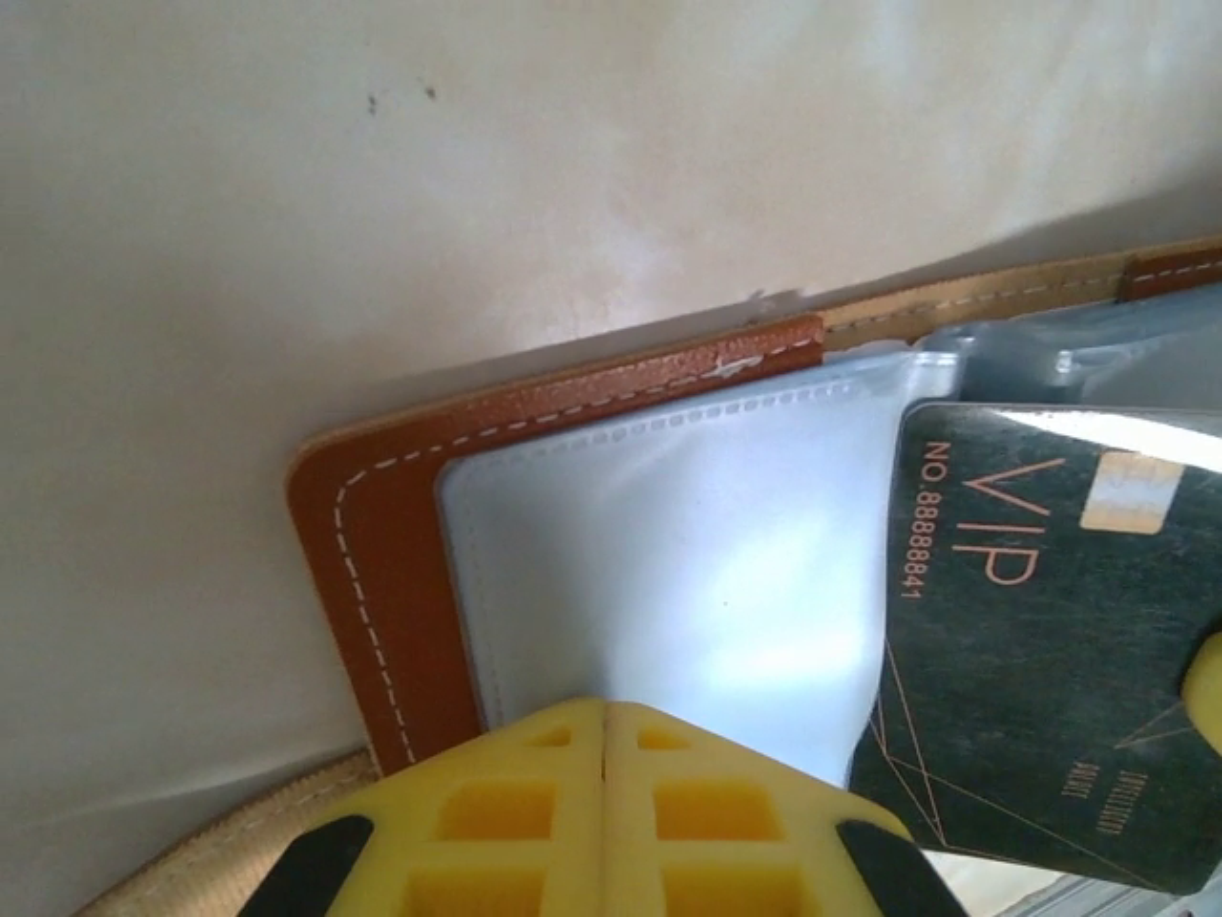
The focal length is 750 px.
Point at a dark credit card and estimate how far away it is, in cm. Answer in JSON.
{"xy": [1032, 648], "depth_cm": 10.4}
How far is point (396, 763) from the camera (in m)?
0.09
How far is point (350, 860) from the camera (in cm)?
5.7
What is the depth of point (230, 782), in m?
0.08
